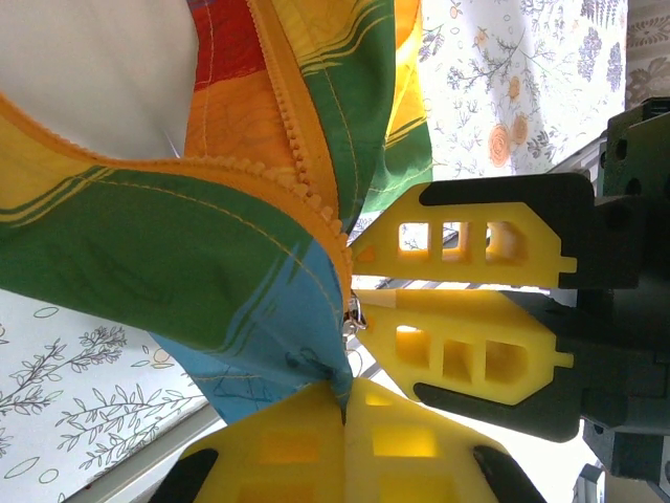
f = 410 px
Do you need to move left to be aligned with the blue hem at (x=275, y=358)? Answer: yes
